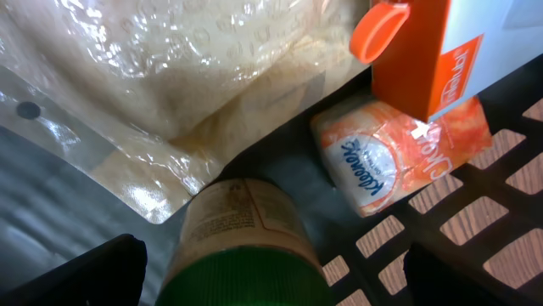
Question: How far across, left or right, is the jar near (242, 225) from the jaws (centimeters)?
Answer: Roughly 1.0 cm left for the jar near (242, 225).

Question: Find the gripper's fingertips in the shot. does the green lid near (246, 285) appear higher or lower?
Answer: The green lid near (246, 285) is lower in the shot.

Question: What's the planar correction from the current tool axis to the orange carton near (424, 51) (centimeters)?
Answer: Slide 4.7 cm right and 6.4 cm up.

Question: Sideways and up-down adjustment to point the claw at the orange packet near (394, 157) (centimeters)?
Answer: 5.5 cm right and 1.7 cm up in the gripper's own frame.

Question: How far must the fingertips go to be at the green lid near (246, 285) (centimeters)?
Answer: It's 2.3 cm.

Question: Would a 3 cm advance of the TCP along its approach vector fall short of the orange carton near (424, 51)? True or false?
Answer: false

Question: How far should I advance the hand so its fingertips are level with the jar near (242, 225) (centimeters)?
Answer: Around 0.6 cm forward.

